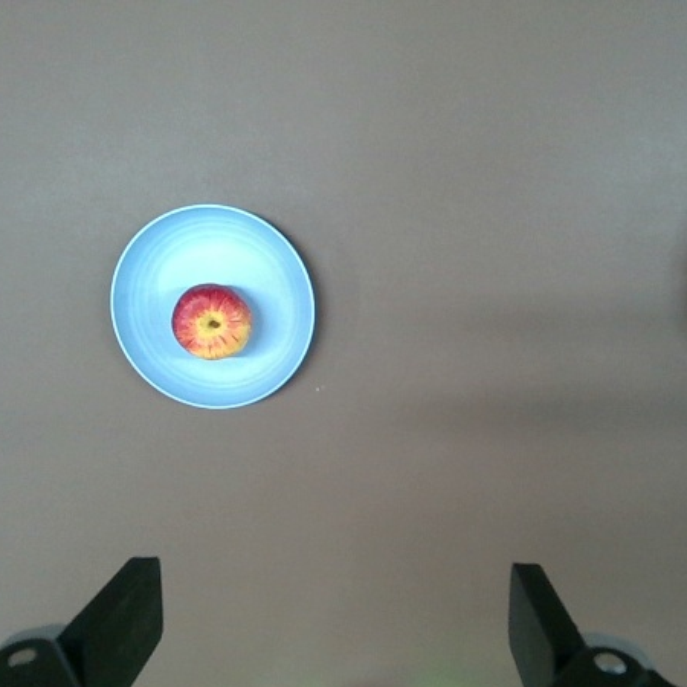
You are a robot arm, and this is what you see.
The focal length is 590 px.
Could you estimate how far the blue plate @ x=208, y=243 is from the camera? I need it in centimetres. It's about 58.0 centimetres away.
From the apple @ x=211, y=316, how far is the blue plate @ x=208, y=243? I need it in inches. My estimate is 3.4 inches.
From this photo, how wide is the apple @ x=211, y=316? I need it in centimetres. Looks like 7.1 centimetres.
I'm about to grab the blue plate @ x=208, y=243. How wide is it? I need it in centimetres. Looks like 19.8 centimetres.
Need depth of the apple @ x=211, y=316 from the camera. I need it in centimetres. I'd estimate 53.9 centimetres.
